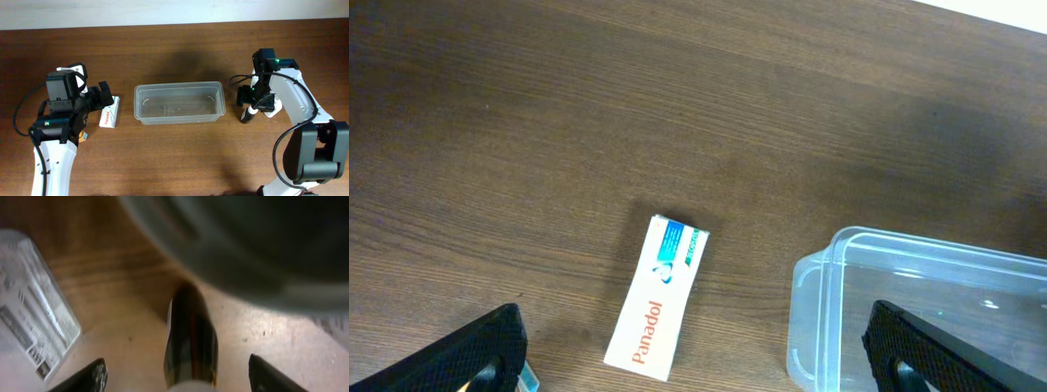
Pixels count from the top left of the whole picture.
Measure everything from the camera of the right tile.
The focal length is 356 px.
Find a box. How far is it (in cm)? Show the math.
Location: (658, 299)
Endpoints: (629, 288), (685, 307)
Span in the image = √((685 − 629)² + (307 − 288)²) = 59 px
True span ≈ 4.7 cm
Distance from the camera = focal length × true span / span in the image = 356 × 4.7 / 59 = 28.4 cm
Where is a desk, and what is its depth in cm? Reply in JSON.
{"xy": [567, 109], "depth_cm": 35.0}
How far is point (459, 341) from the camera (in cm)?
7.2
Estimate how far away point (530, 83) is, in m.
0.353
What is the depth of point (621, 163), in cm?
34.2
